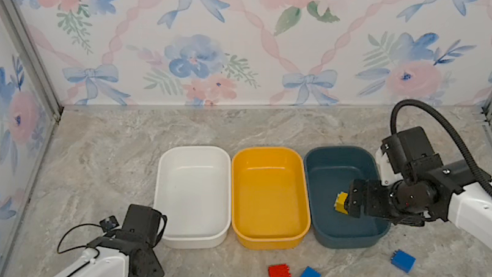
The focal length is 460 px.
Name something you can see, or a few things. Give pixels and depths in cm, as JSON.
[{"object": "yellow plastic container", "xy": [271, 189], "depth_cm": 106.4}, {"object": "small red lego brick", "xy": [278, 274], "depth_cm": 93.7}]
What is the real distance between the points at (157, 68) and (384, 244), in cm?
69.5
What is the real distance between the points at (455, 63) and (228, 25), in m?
0.58
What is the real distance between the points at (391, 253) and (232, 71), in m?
0.59
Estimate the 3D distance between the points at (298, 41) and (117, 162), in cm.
53.3
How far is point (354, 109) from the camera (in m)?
1.24
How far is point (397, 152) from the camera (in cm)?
70.4
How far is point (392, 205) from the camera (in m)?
0.75
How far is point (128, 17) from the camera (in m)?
1.06
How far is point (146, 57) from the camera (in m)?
1.14
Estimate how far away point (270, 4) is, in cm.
102.9
